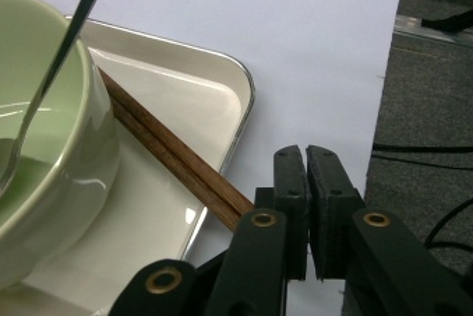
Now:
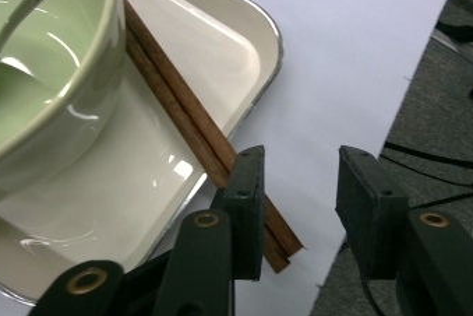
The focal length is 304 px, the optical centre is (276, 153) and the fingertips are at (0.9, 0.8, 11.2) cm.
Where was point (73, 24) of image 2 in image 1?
[70, 111]
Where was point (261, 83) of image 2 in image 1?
[241, 117]
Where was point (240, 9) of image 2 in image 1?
[211, 61]
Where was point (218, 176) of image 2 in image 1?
[215, 207]
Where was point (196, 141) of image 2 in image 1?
[190, 181]
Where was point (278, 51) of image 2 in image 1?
[249, 86]
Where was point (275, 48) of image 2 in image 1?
[247, 84]
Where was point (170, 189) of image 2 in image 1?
[181, 231]
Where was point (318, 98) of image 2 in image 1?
[299, 116]
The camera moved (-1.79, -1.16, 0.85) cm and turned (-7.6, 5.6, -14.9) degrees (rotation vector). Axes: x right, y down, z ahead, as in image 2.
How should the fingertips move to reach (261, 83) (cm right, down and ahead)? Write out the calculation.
Same point in image 1: (241, 117)
Lens distortion: small
Corrected for the turn = (241, 117) rotated by (7.6, -5.6, 14.9) degrees = (226, 63)
Disparity in x = 226 - 261 = -35 px
Pixels from centre = 226 - 276 = -50 px
Depth = (focal length × move right - pixels from centre × move ahead) / disparity = (304 × (-1.79) - (-50) × 0.85) / (-35) = (-544.16 - (-42.5)) / (-35) = -501.66 / (-35) = 14.3 cm
Right of the camera = (x - centre x) × depth / focal length = (261 - 276) × 14.3 / 304 = -0.7 cm
Down from the camera = (y - centre y) × depth / focal length = (83 - 153) × 14.3 / 304 = -3.3 cm
From the fingertips = (right, down, depth) - fingertips = (-0.7, -3.3, 14.3) - (0.9, 0.8, 11.2) = (-1.6, -4.1, 3.1) cm
If I closed now, would that point be between the fingertips? no
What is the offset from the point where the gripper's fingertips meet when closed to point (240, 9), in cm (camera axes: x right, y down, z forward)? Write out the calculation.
Same point in image 1: (211, 61)
Lens distortion: small
Corrected for the turn = (211, 61) rotated by (7.6, -5.6, 14.9) degrees = (209, -7)
Disparity in x = 209 - 240 = -31 px
Pixels from centre = 209 - 276 = -67 px
Depth = (focal length × move right - pixels from centre × move ahead) / disparity = (304 × (-1.79) - (-67) × 0.85) / (-31) = (-544.16 - (-56.95)) / (-31) = -487.21 / (-31) = 15.7 cm
Right of the camera = (x - centre x) × depth / focal length = (240 - 276) × 15.7 / 304 = -1.9 cm
Down from the camera = (y - centre y) × depth / focal length = (9 - 153) × 15.7 / 304 = -7.4 cm
From the fingertips = (right, down, depth) - fingertips = (-1.9, -7.4, 15.7) - (0.9, 0.8, 11.2) = (-2.8, -8.2, 4.5) cm
If I closed now, would that point be between the fingertips? no
